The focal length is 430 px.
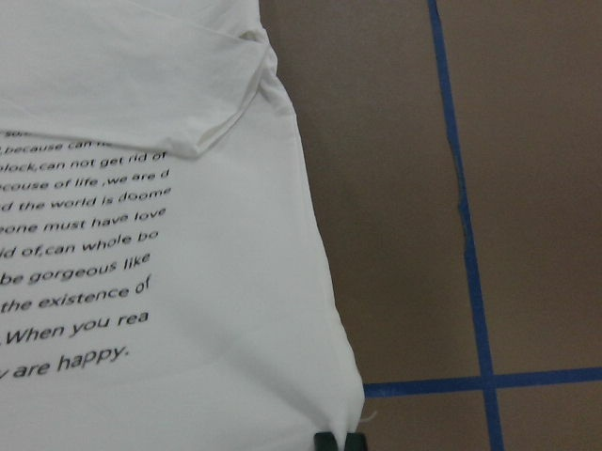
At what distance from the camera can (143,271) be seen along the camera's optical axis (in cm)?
28.8

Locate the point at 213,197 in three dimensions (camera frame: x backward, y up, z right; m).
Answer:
(-0.307, 0.019, -0.063)

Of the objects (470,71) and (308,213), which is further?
(470,71)

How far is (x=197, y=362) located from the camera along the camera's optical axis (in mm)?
243

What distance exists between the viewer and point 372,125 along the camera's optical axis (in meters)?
0.384

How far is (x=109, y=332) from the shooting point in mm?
270

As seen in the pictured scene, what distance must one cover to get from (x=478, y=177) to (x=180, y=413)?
0.968 ft

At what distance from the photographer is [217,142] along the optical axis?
33.3cm

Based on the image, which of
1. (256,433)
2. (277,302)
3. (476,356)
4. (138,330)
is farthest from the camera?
(476,356)

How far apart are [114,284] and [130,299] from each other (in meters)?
0.017

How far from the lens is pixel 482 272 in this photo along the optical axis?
1.154 feet

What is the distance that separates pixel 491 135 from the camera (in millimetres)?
383

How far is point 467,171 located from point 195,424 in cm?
28.9

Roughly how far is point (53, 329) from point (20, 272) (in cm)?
4.6

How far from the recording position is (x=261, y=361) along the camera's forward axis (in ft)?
0.743

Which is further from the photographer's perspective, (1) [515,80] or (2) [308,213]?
(1) [515,80]

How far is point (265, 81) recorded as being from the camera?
0.359m

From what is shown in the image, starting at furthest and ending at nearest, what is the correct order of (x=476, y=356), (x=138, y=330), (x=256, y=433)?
(x=476, y=356), (x=138, y=330), (x=256, y=433)

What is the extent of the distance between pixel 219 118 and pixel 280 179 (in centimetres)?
7.9

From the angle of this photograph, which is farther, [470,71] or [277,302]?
[470,71]

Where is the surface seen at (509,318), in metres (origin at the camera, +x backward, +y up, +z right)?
(-0.343, -0.074, 0.163)

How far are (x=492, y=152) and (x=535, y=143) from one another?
0.134 ft

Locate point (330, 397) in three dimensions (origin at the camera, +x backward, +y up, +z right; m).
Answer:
(-0.201, -0.080, 0.013)
